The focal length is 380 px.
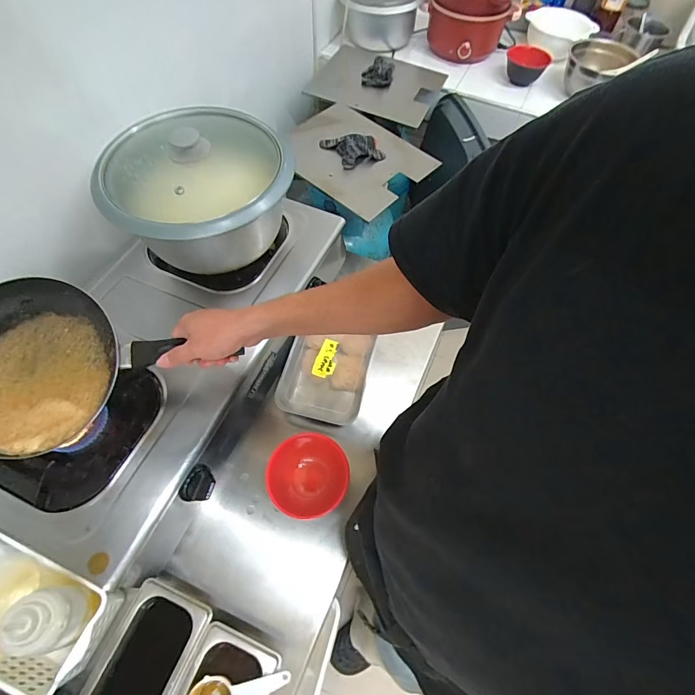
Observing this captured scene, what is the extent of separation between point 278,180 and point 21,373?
44.7cm

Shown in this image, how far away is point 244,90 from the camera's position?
1502 mm

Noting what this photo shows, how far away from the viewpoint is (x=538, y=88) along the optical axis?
1.113 meters

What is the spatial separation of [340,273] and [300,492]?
47.9 cm

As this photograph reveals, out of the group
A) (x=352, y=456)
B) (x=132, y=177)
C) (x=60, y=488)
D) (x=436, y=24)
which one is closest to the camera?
(x=60, y=488)

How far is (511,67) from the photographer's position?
1.081 metres

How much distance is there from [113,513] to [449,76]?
1335mm

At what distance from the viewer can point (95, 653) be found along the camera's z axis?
515 mm

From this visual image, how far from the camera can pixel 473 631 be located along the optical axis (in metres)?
0.250

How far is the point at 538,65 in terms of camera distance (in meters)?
1.083

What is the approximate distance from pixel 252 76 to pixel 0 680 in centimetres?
170.7

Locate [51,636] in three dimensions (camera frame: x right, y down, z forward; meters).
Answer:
(-0.326, 0.319, 0.426)

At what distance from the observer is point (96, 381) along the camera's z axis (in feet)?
1.696

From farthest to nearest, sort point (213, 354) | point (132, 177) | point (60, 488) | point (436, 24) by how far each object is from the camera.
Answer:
1. point (436, 24)
2. point (132, 177)
3. point (60, 488)
4. point (213, 354)

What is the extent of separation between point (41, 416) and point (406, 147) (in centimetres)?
88.7

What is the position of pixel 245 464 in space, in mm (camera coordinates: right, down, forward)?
(-184, 211, 692)

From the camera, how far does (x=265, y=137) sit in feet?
2.133

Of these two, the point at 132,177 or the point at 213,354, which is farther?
the point at 132,177

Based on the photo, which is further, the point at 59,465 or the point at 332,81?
the point at 332,81

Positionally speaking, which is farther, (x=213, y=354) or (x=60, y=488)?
(x=60, y=488)

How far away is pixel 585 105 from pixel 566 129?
0.49 inches

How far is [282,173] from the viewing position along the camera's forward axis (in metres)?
0.597

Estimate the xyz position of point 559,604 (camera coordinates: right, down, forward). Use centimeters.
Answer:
(11.0, 13.3, 19.6)
